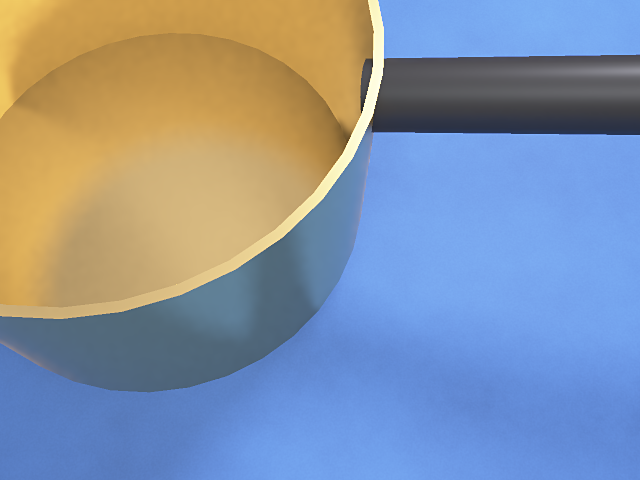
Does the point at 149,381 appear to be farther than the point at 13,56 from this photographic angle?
No

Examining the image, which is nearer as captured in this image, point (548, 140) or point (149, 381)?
point (149, 381)

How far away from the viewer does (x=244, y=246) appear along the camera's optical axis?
28.3cm

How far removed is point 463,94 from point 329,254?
6.9cm

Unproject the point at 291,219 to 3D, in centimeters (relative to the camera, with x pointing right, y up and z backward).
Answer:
(-0.7, 0.5, -18.7)

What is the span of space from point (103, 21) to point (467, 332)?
202 mm

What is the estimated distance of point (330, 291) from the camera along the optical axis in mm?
277

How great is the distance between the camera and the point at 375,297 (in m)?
0.278

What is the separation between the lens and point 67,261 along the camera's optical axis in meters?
0.281

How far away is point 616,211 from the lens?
0.958ft

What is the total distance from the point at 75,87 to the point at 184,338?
156 mm

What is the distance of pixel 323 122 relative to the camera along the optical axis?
0.306m

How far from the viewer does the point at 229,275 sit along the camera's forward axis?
0.183 m

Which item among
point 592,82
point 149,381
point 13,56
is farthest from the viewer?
point 13,56

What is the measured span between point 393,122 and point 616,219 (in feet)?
0.427

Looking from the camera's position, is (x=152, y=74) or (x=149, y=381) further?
(x=152, y=74)

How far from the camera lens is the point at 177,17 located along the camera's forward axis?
12.49 inches

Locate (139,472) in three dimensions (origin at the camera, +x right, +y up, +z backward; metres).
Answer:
(-0.063, -0.081, -0.253)

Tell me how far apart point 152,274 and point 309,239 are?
9.8 cm

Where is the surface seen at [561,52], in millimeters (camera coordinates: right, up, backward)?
(109, 84, -325)

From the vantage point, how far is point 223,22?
31.5cm

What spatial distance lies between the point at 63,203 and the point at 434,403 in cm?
16.6

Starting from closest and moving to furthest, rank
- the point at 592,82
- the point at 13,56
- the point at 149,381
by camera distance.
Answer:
the point at 592,82
the point at 149,381
the point at 13,56
